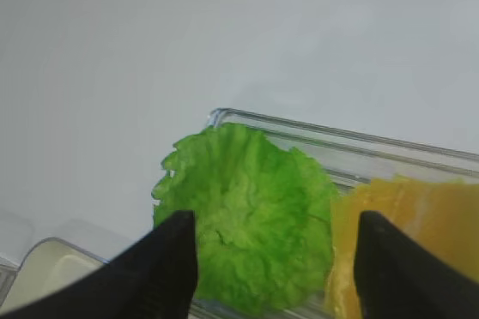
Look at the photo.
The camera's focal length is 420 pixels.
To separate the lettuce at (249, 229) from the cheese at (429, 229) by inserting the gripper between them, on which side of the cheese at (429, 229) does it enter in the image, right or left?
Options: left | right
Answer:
left
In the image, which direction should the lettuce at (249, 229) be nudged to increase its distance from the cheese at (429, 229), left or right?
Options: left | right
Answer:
left
